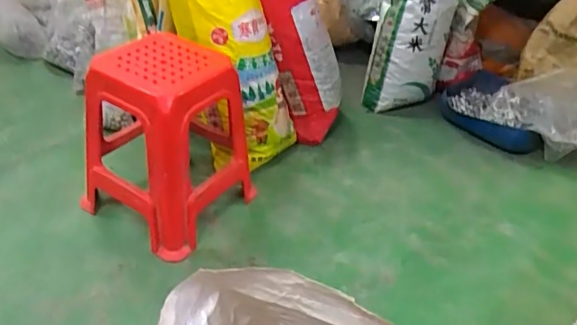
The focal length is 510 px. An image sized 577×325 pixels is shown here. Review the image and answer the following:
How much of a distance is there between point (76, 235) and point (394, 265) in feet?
3.180

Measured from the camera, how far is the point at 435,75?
2267mm

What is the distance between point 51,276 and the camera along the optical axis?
1.355 metres

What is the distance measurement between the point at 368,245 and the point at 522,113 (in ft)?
2.899

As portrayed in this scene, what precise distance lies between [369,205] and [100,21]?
4.374ft

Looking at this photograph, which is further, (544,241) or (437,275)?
(544,241)

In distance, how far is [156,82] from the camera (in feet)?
4.377

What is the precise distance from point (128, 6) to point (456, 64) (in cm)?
144.3

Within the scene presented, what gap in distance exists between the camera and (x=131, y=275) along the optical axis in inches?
55.08

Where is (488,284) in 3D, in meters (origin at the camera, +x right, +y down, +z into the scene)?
(0.584, 0.357, 1.492)

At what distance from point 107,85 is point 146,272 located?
1.704ft

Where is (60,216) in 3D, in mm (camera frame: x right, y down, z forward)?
(-719, 170, 1617)

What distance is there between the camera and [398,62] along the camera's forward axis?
86.55 inches

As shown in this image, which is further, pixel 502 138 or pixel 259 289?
pixel 502 138

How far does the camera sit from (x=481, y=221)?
1.793m

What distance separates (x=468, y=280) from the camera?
1.522 metres

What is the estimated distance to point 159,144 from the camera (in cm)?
131.1

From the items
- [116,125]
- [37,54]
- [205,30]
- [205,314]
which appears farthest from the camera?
[37,54]

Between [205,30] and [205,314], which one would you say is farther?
[205,30]

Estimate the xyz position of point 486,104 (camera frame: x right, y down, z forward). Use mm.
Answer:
(857, -252, 2212)

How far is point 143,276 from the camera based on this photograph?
140.6 cm

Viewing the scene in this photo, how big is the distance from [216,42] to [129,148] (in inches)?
22.00

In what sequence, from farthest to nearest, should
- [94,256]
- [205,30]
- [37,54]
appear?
[37,54]
[205,30]
[94,256]
